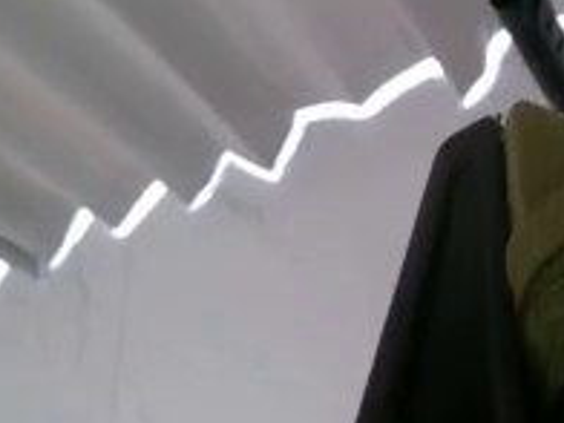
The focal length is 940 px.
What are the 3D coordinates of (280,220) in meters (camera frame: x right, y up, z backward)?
(0.006, -0.014, -1.624)

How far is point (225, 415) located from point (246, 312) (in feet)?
0.57

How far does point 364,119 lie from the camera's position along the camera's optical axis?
163.5 centimetres

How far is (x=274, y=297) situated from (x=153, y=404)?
10.28 inches

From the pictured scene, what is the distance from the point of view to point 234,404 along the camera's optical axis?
1.49 meters

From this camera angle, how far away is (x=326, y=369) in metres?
1.43

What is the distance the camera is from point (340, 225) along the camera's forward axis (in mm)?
1552

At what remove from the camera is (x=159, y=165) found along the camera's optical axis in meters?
1.71

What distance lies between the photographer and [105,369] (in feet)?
5.49

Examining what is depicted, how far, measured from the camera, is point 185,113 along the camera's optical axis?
1627 millimetres

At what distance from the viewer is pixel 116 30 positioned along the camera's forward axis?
1.47 meters

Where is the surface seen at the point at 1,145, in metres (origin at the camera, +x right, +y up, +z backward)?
(-0.465, 0.115, -1.669)

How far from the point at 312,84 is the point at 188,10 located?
0.869ft

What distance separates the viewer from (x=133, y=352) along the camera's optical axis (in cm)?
165.5

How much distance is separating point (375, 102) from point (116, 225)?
0.55m

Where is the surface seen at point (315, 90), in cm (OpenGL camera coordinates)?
(6.5, 21.3, -163.7)

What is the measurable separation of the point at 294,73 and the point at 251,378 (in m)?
0.51
